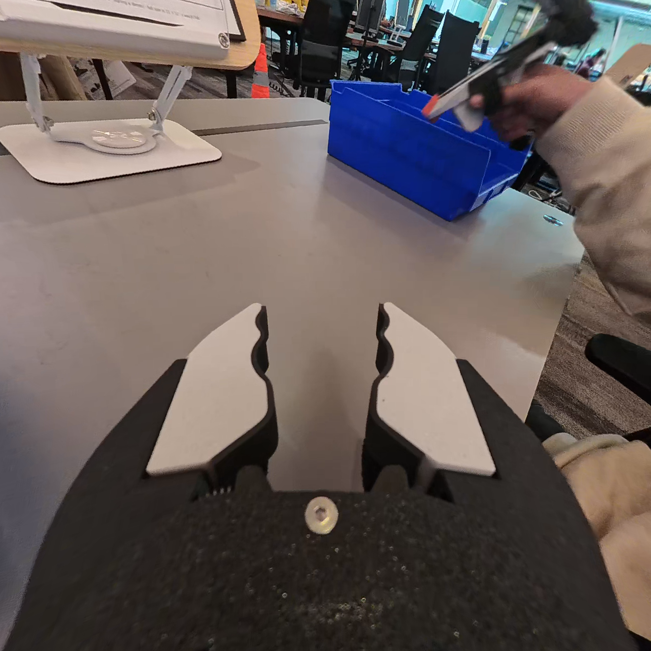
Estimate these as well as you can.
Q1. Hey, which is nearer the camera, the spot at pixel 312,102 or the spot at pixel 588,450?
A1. the spot at pixel 588,450

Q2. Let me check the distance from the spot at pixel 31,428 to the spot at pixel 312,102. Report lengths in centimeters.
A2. 88.6 centimeters

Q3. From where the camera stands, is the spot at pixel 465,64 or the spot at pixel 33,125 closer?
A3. the spot at pixel 33,125

